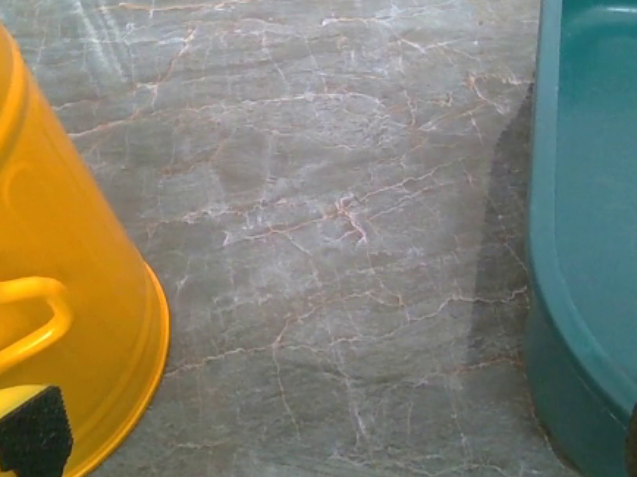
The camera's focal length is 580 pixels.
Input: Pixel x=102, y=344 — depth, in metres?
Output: It's 0.144 m away.
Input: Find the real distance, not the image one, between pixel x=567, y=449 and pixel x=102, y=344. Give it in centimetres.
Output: Estimated: 12.3 cm.
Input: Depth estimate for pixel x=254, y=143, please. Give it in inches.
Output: Looks like 9.2 in.
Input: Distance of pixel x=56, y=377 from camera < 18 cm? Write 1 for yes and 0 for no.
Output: 1
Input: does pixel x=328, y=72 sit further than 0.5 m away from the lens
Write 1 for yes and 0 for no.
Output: 0
